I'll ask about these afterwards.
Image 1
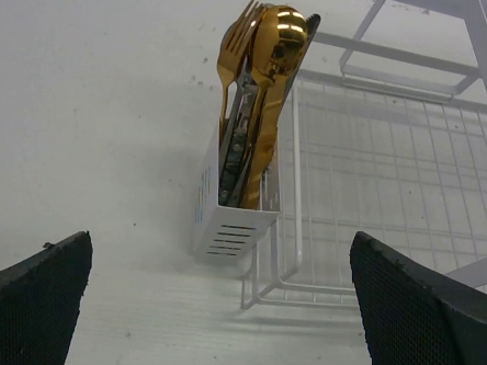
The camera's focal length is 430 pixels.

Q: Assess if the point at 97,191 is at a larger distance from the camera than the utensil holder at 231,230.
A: Yes.
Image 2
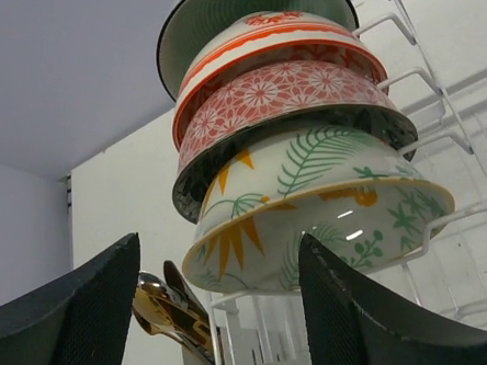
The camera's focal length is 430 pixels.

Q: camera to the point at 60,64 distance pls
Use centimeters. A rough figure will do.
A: 59
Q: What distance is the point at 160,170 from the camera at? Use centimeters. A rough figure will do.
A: 67
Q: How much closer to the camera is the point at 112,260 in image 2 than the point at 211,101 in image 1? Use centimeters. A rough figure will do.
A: 38
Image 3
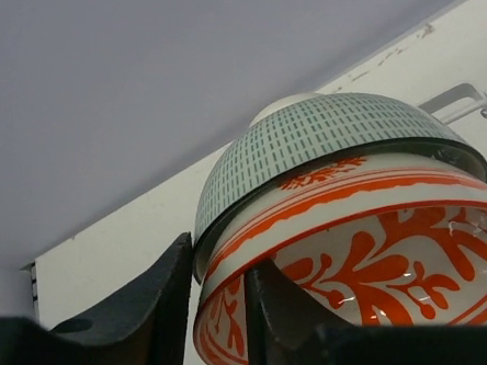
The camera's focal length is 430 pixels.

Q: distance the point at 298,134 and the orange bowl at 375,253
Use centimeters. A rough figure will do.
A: 7
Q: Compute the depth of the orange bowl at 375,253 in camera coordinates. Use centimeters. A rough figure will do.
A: 18
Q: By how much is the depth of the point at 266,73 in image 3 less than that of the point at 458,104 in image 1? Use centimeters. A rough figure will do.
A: 11
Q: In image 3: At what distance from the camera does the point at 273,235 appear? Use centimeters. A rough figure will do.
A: 11
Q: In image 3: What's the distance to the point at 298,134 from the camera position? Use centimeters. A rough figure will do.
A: 14
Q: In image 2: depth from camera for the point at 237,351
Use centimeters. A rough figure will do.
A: 25
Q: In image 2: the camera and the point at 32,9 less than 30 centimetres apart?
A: No.
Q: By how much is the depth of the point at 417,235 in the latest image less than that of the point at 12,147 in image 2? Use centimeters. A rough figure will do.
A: 55
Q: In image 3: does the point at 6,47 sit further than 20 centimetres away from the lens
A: Yes.
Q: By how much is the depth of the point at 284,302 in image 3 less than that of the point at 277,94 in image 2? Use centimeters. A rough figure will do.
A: 8
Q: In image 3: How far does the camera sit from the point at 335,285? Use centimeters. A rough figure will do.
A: 19
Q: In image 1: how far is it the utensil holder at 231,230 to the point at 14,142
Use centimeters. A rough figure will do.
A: 24
